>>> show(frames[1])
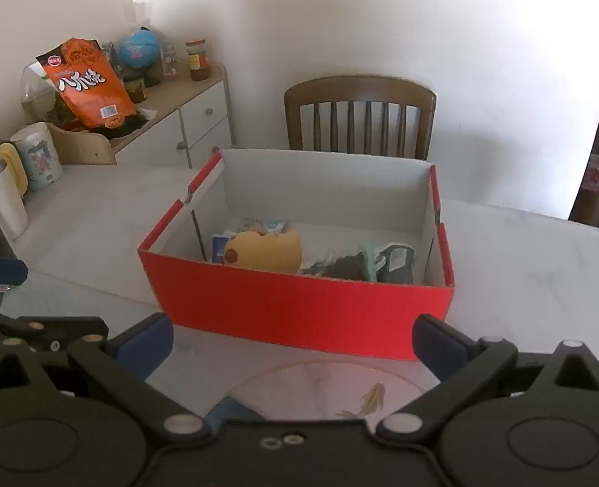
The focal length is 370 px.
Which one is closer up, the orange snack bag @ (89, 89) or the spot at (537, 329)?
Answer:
spot at (537, 329)
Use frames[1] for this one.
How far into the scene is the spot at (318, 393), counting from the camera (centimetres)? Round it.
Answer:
32
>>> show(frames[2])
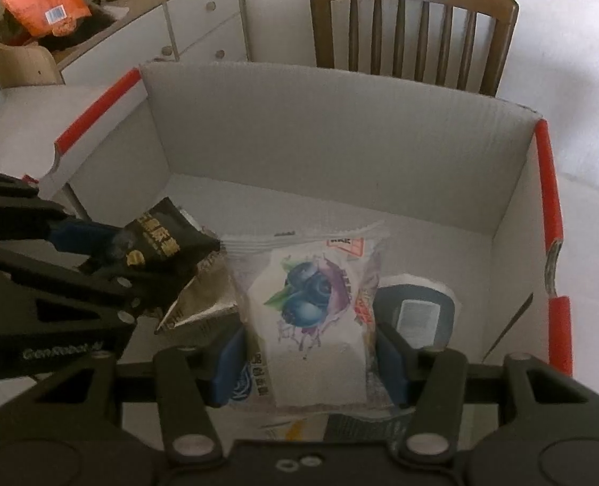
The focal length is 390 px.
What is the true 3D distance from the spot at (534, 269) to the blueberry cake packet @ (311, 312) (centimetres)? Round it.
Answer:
11
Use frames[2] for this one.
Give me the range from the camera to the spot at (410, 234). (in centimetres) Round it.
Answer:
28
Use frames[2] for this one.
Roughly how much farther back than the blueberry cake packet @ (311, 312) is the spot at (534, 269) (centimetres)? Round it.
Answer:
3
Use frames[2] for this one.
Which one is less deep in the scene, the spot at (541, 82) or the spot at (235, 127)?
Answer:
spot at (235, 127)
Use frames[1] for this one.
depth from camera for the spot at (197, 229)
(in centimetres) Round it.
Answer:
43
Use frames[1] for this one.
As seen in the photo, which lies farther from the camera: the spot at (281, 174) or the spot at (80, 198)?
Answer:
spot at (80, 198)
